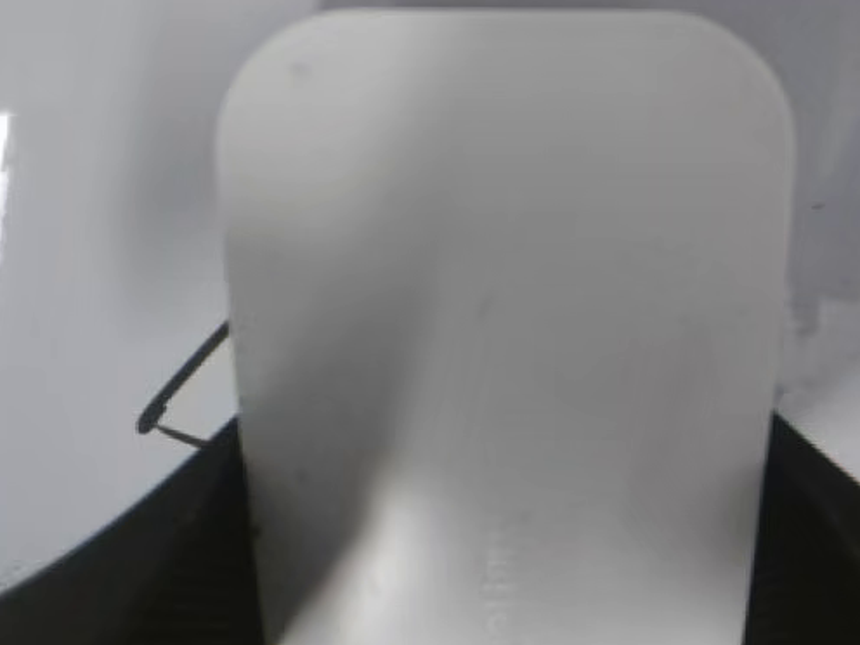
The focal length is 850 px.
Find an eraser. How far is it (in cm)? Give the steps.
Location: (508, 328)
Edges: (236, 368), (775, 368)
Size in the image = 775 - 236 = 539 px
True size ≈ 6.1 cm
Depth = focal length × true size / size in the image = 850 × 6.1 / 539 = 9.6 cm
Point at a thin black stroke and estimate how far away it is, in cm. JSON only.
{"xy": [174, 387], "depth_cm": 16.9}
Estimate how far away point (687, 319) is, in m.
0.10
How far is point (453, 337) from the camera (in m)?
0.10
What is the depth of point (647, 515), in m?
0.10
